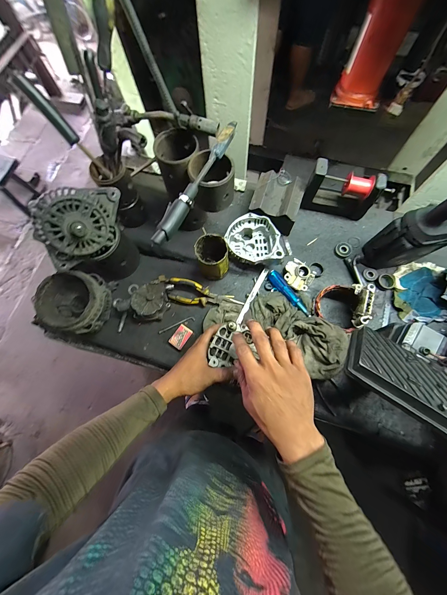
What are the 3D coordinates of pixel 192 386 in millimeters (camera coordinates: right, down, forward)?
(-54, 154, 414)

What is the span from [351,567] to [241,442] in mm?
850

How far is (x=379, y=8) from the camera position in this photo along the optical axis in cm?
49.9

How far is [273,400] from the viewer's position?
0.995 ft

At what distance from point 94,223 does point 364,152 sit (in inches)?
98.50

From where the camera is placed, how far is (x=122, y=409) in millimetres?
378

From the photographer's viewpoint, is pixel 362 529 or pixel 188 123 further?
pixel 188 123

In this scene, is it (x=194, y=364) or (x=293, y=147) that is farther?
(x=293, y=147)

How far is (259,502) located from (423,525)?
4.575ft

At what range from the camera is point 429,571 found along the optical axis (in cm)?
109.8

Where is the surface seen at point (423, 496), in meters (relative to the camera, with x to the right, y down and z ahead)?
(0.930, 0.925, 1.113)

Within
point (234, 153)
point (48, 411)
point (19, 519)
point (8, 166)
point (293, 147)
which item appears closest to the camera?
point (19, 519)

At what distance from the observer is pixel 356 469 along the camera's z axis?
4.343 feet

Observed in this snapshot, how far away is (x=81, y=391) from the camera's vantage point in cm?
136.0

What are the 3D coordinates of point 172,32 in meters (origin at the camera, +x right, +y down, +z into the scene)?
(-0.351, -1.835, 1.658)

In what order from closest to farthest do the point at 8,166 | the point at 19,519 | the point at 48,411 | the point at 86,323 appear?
the point at 19,519
the point at 86,323
the point at 48,411
the point at 8,166

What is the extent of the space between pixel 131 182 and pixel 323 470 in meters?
0.656

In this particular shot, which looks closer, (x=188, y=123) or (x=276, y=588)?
(x=276, y=588)

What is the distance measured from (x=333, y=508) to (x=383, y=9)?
88.5 cm

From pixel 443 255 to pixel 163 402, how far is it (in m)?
0.784

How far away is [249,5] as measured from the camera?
0.467 meters

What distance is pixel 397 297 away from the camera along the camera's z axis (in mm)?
594

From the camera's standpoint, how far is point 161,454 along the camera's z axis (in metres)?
0.437
